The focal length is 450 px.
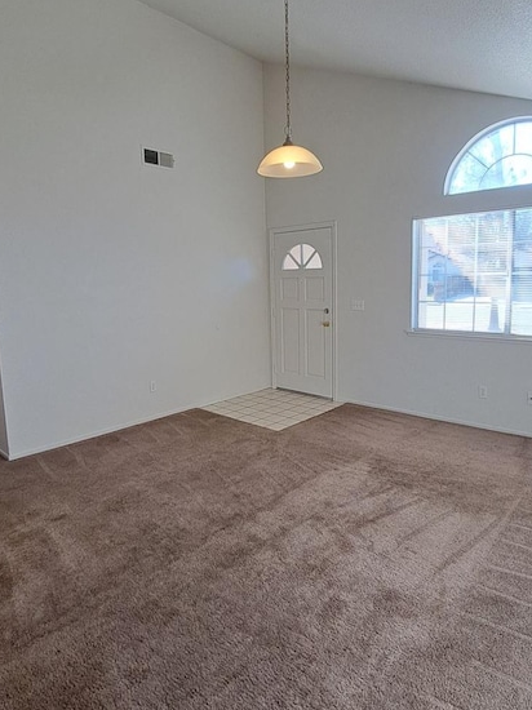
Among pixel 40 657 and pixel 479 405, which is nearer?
pixel 40 657

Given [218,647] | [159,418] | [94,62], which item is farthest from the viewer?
[159,418]

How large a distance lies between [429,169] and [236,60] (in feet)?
9.50

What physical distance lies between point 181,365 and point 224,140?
111 inches

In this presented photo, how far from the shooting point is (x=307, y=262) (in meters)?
5.70

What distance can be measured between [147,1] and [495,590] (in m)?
5.64

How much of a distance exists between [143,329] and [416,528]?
3.39 m

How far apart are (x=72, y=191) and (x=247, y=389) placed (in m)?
3.21

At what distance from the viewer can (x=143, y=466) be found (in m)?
3.95

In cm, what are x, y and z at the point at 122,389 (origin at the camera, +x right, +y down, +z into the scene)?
(-149, 33, 488)

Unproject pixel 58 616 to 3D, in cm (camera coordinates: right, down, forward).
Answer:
(-96, 121, 229)

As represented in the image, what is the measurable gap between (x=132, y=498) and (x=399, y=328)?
3172mm

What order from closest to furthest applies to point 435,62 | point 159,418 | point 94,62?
point 435,62
point 94,62
point 159,418

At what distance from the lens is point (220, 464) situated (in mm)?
3935

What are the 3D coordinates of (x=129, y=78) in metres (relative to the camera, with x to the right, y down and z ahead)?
(-1.37, -2.82, 4.45)

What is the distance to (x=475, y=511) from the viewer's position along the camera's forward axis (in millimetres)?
2966

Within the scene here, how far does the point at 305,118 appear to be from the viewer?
5.31 metres

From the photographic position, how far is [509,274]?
4.10 metres

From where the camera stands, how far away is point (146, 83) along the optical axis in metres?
4.59

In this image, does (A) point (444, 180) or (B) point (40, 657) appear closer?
(B) point (40, 657)

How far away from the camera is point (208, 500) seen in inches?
131

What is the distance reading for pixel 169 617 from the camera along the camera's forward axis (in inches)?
87.8

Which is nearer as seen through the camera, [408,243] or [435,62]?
[435,62]
